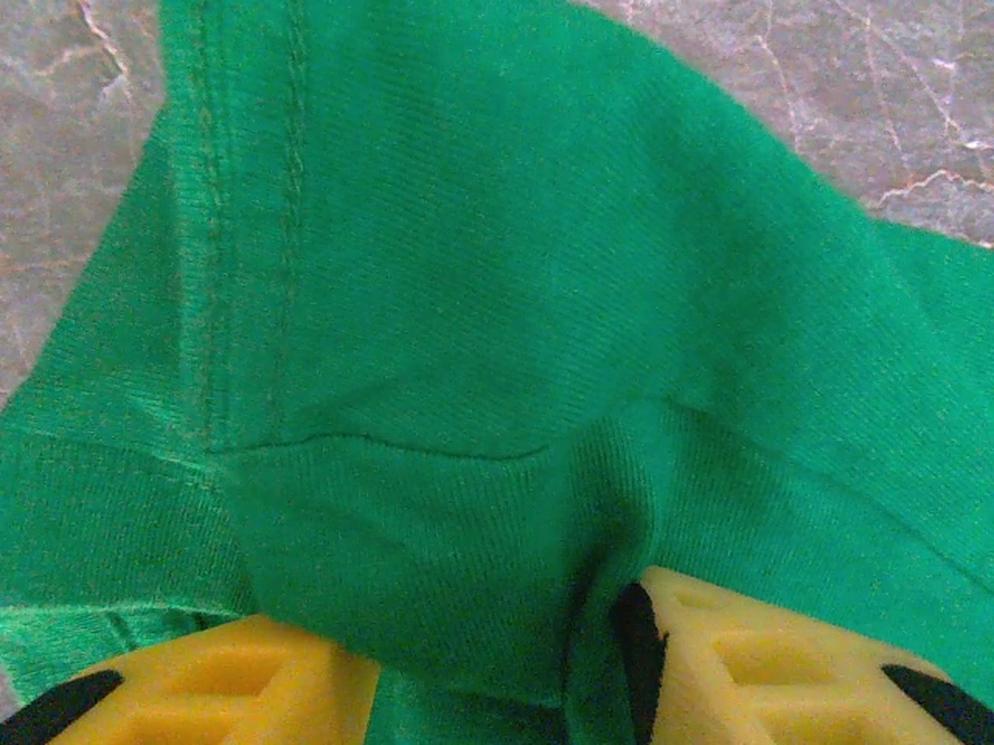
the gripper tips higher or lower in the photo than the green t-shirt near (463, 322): Lower.
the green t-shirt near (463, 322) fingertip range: 4 centimeters.
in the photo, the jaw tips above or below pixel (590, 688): Above.
